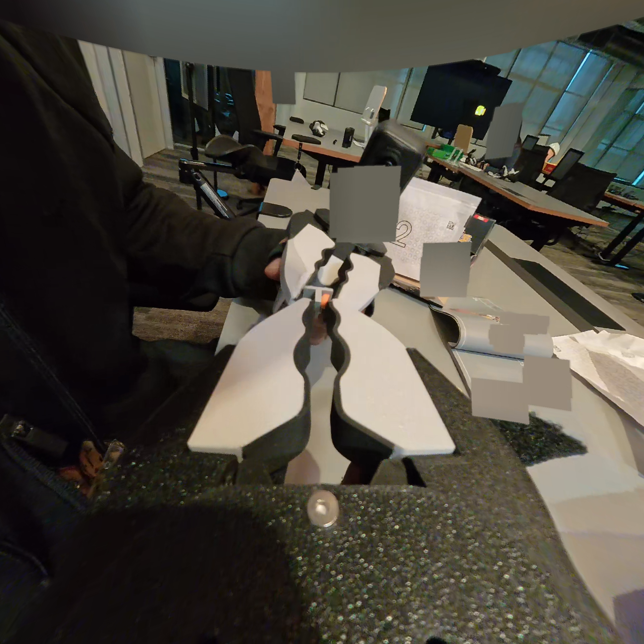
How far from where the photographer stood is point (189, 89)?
145.9 cm

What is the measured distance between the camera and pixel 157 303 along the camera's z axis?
340mm

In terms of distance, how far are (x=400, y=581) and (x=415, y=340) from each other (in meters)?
0.326

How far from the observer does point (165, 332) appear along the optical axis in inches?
48.74

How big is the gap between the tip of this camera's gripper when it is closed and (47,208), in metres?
0.161

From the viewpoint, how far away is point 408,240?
17.28 inches

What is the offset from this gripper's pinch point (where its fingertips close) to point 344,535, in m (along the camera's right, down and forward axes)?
(0.004, 0.046, -0.098)

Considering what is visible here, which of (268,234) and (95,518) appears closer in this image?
(95,518)

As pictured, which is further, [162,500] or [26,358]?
[26,358]

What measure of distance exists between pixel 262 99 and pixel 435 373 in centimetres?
317.4

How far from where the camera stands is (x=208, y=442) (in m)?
0.064

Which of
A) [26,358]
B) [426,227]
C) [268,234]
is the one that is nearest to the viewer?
[26,358]

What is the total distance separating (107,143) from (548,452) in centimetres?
44.6

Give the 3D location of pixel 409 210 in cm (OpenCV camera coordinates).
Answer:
(13.8, -17.6, 42.6)

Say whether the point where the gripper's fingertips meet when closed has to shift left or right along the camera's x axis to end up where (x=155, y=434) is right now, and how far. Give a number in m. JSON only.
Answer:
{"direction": "left", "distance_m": 0.040}

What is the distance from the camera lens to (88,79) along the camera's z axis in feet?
0.619

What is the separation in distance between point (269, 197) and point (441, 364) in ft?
1.772

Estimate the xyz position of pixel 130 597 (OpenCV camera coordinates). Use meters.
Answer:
(-0.028, 0.040, 0.040)

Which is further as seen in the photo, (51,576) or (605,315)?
(605,315)

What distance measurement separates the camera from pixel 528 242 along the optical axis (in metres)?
3.220

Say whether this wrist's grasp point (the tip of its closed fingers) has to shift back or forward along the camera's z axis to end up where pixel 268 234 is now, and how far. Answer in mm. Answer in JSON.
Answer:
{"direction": "forward", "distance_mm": 158}

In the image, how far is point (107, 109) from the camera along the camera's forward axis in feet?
7.616

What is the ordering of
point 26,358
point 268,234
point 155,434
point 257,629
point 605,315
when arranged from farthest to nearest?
point 605,315 > point 268,234 > point 26,358 > point 155,434 > point 257,629

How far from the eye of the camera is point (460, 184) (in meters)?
3.043

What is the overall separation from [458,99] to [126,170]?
6081mm

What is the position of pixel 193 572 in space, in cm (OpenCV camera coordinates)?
(-2.0, 3.9, 4.2)
